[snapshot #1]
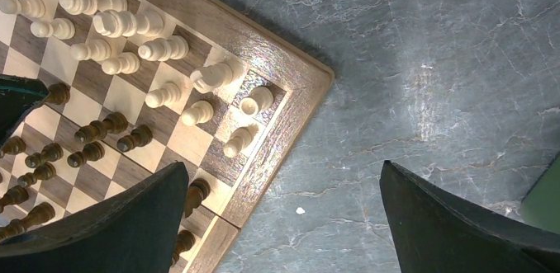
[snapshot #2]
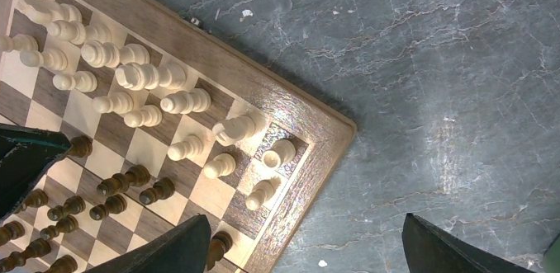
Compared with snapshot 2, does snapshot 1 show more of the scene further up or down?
down
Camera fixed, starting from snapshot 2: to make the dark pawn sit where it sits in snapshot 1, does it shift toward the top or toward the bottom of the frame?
toward the top
